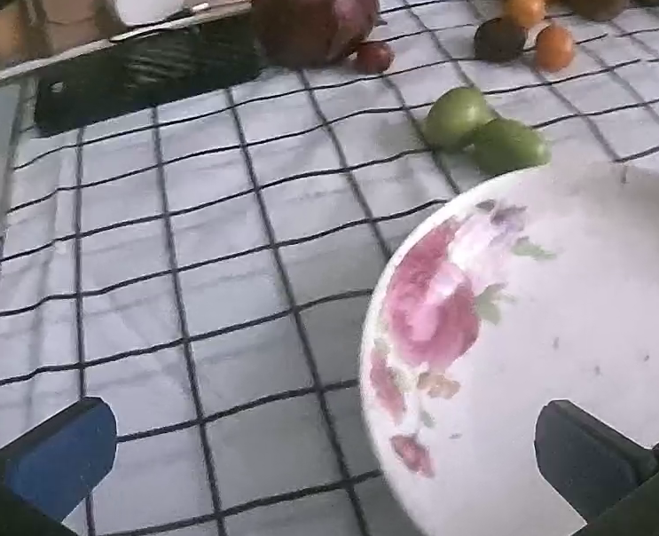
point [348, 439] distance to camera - 0.232 metres
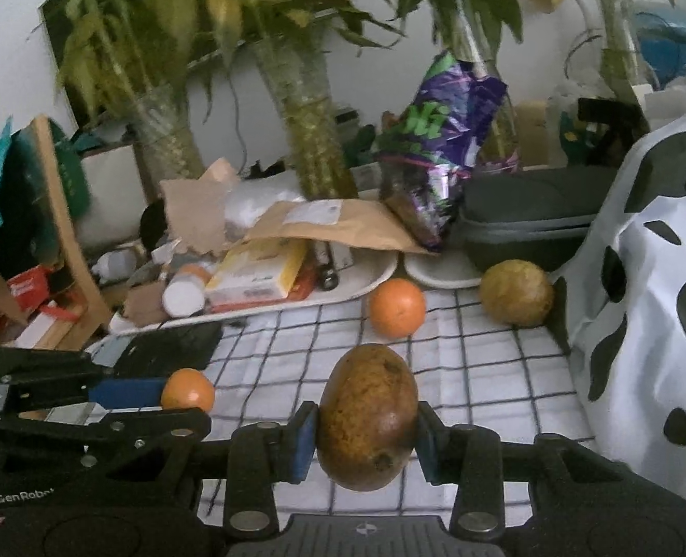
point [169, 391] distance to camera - 0.177 metres
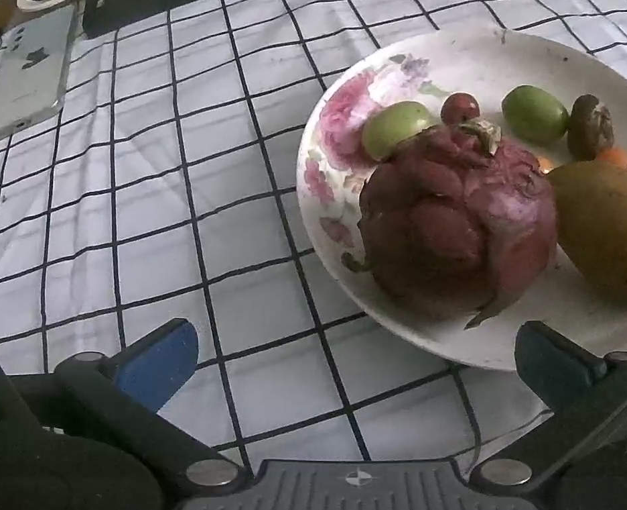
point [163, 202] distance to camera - 0.268 metres
